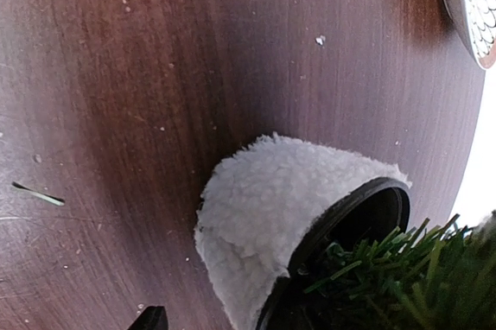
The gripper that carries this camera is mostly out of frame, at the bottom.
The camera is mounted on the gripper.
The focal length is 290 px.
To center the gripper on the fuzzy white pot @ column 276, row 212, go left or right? Right
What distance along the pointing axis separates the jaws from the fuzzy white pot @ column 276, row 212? Approximately 2.3 cm
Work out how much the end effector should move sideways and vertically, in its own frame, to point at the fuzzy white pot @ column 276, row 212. 1.6 cm right and 3.2 cm up
